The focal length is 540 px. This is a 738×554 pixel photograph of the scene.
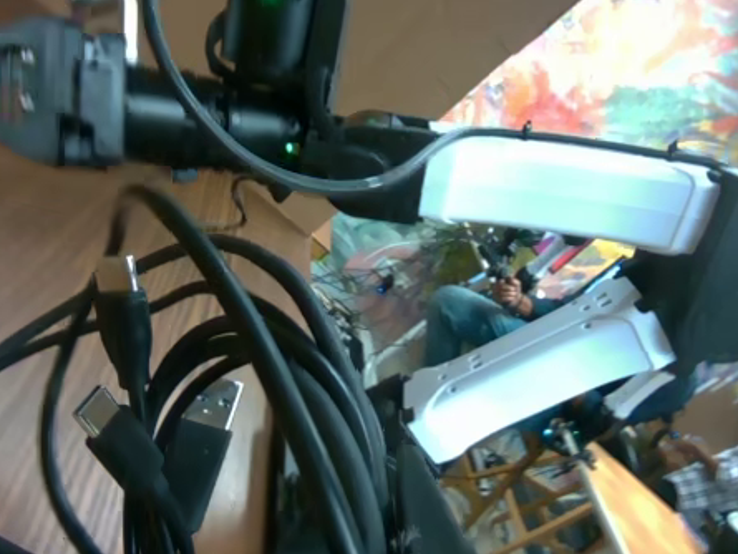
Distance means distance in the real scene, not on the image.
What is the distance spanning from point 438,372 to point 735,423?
13.570 ft

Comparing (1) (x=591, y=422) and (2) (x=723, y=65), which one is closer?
(1) (x=591, y=422)

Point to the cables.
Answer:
(209, 335)

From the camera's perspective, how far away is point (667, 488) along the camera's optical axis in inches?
95.39

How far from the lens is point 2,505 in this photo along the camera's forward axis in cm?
31.9

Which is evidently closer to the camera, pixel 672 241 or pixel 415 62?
pixel 672 241

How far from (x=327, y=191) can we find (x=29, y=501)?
0.863ft

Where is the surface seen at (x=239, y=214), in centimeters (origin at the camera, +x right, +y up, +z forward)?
(-18.6, 9.0, 78.4)

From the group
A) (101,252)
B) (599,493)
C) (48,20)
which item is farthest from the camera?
(599,493)

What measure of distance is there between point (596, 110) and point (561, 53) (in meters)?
0.315

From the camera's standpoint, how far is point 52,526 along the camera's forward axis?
0.333 m

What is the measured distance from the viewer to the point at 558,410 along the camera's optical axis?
1626 millimetres

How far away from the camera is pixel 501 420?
1.356ft

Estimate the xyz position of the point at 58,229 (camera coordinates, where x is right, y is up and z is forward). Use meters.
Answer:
(-0.279, 0.043, 0.489)

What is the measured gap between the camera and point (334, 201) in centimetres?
32.9

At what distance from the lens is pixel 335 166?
314 mm

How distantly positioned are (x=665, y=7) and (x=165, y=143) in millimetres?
2510

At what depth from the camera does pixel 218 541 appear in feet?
1.372
